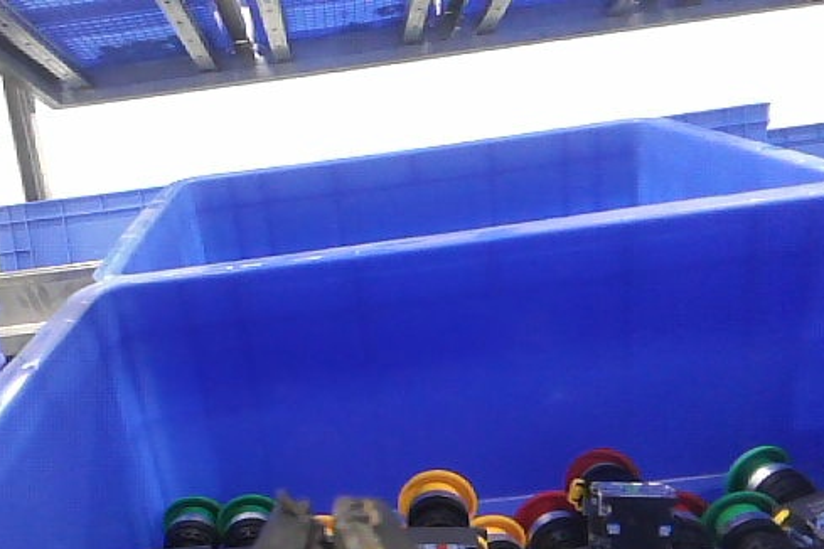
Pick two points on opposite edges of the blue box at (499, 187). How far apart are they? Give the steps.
Physical size ~ 42.3 cm
Edges: (124, 235), (767, 154)
Size in pixels = sqrt((767 - 124)**2 + (235 - 154)**2) = 648 px
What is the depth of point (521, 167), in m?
0.742
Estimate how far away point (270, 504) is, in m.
0.454
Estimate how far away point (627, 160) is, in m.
0.738
